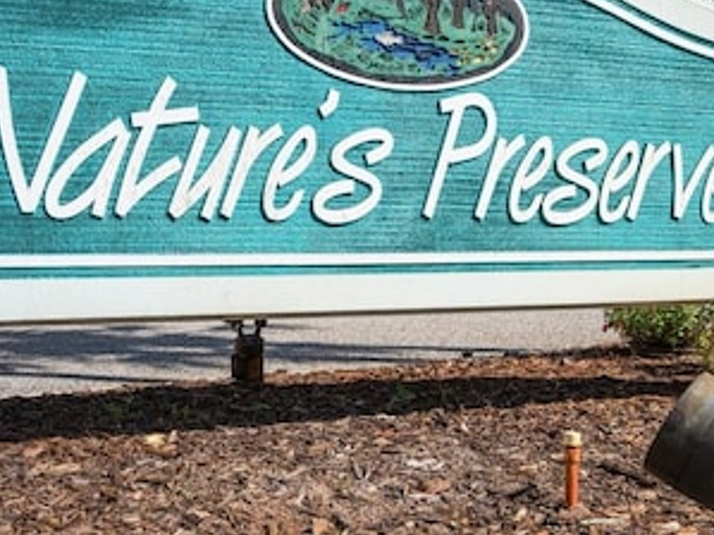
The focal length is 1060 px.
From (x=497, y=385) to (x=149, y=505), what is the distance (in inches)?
120

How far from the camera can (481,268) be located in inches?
219

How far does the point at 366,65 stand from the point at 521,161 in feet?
3.30

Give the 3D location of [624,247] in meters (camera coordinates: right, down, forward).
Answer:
(1.43, -0.11, 5.97)

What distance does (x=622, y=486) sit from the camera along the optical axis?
451 cm

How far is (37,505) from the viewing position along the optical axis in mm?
4008

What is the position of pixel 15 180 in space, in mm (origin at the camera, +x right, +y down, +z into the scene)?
(-1463, -373, 4393)

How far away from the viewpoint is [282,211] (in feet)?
16.4

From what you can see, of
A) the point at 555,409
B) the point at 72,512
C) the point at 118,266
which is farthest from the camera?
the point at 555,409

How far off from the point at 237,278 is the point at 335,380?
2.12 m

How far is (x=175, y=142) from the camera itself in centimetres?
476

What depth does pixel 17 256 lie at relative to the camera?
4.44 metres

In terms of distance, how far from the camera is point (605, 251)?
5.92 meters

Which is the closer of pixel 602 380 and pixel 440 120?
pixel 440 120

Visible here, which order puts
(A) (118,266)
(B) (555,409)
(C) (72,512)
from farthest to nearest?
(B) (555,409) > (A) (118,266) > (C) (72,512)

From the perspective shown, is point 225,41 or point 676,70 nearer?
point 225,41

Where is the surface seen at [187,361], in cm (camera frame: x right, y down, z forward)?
(-170, 95, 1051)

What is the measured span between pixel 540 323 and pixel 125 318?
9864 millimetres

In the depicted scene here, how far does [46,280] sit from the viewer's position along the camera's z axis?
4.51 metres

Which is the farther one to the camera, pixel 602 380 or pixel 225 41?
pixel 602 380

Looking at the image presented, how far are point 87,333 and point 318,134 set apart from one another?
9513 mm

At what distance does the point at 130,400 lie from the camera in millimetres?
5977

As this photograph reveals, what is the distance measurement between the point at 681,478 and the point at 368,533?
4.42ft
